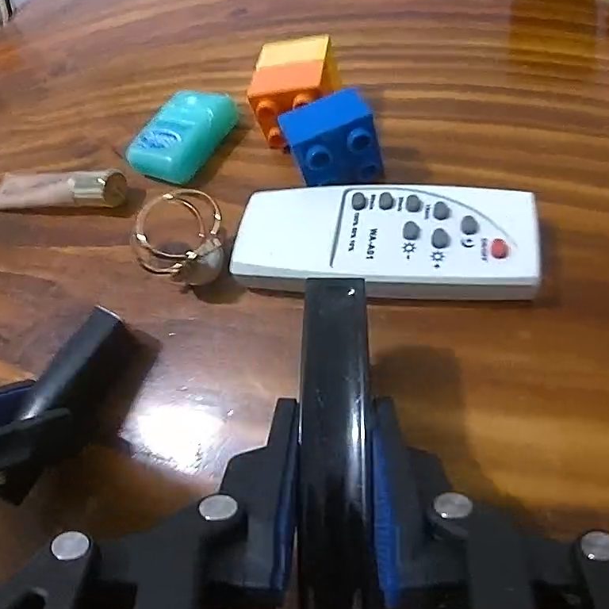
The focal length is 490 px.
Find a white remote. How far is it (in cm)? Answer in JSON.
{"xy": [389, 240], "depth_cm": 15.6}
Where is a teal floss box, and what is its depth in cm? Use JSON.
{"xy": [183, 135], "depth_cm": 20.6}
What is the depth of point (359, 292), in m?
0.133
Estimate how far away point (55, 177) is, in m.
0.226
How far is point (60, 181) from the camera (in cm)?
21.9
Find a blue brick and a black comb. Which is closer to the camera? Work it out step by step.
Blue brick: pixel (334, 137), depth ≈ 16.6 cm
Black comb: pixel (334, 375), depth ≈ 11.8 cm
Compare the depths: 11.8 < 16.6
Closer: black comb
